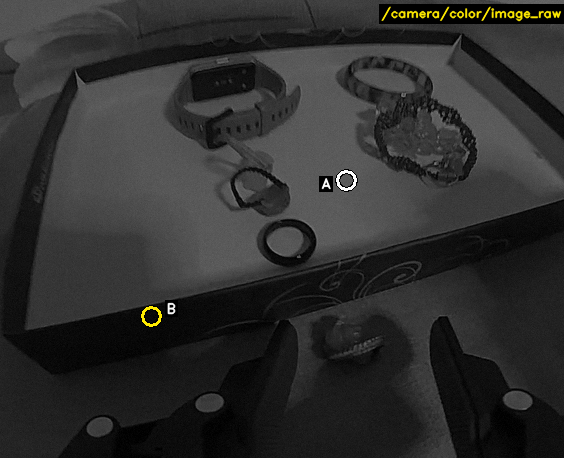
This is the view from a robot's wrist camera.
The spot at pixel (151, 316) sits 11.0 centimetres from the camera.
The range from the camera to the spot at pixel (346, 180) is 18.4 centimetres.
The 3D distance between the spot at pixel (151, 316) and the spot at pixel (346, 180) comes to 11.4 centimetres.
